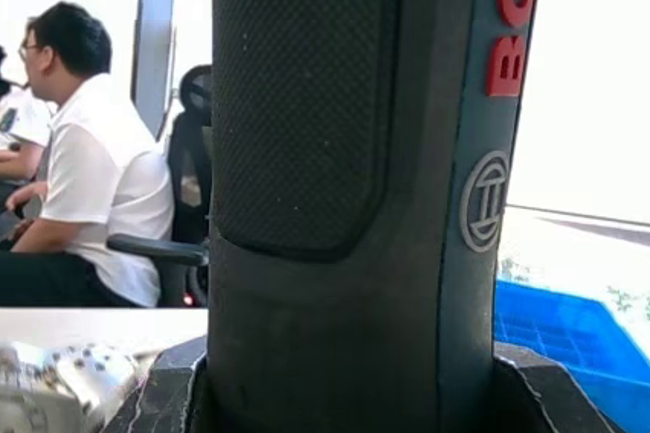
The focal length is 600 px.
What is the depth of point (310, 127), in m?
0.061
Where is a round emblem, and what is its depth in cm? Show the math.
Position in the image: (484, 202)
Opposite edges: (473, 250), (490, 150)
Size in the image = sqrt((490 - 473)**2 + (250 - 150)**2) = 101 px
Actual size ~ 1.1 cm
Depth = focal length * actual size / size in the image = 600 * 1.1 / 101 = 6.5 cm
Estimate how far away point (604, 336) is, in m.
0.766
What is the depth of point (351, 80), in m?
0.058
